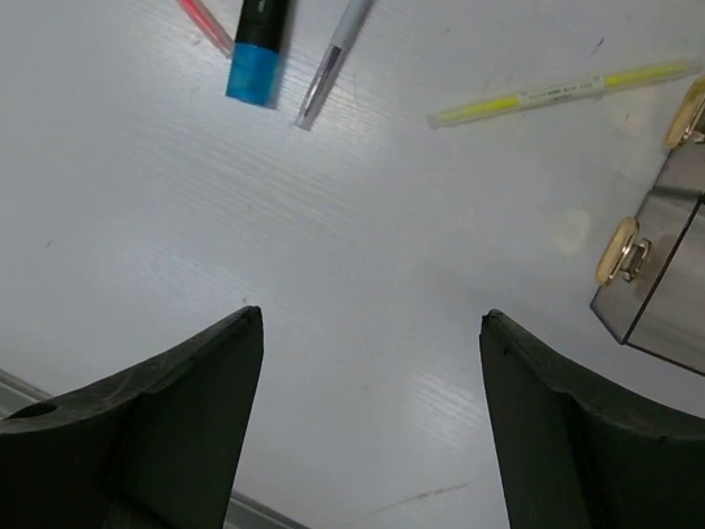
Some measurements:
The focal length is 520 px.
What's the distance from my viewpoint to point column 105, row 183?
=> 14.0 in
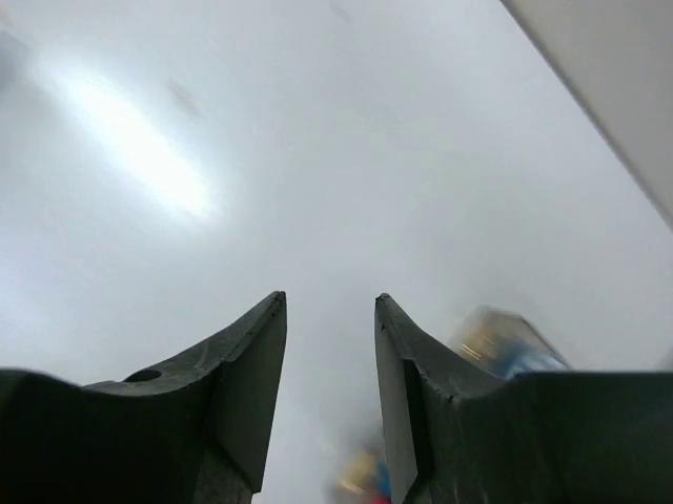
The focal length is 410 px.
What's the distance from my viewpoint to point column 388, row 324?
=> 4.3 in
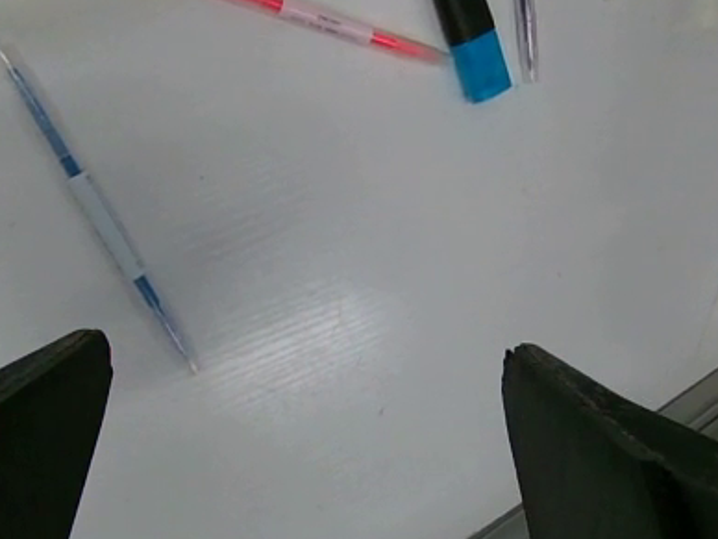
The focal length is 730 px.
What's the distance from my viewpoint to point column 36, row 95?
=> 10.6 in
